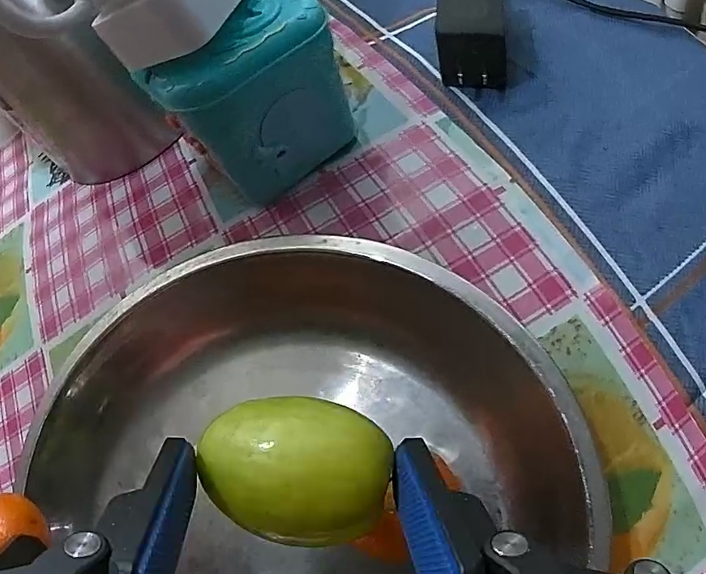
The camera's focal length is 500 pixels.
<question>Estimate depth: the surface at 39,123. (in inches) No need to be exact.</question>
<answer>Around 10 in.</answer>
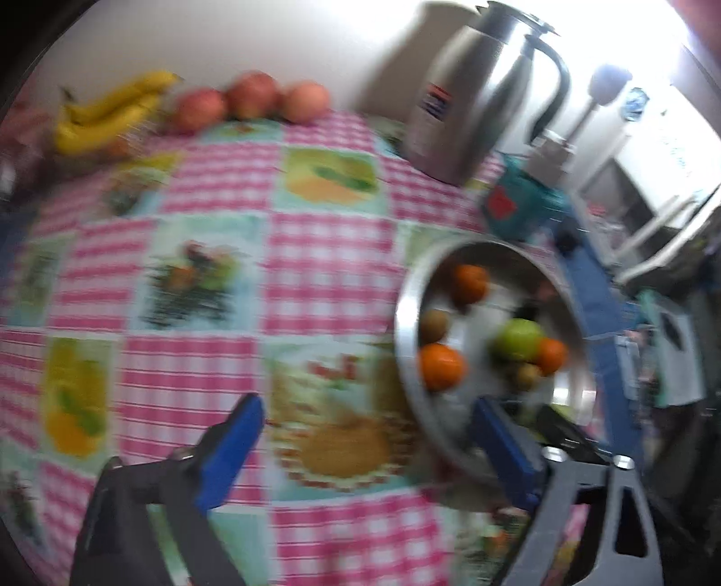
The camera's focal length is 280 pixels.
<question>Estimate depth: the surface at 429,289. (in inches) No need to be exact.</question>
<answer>Around 9 in.</answer>
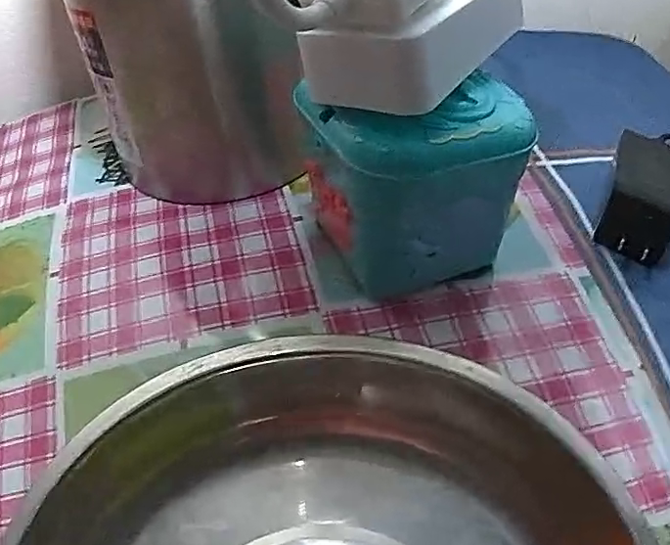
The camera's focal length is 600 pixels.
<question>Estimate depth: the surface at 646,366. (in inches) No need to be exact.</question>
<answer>Around 10 in.</answer>
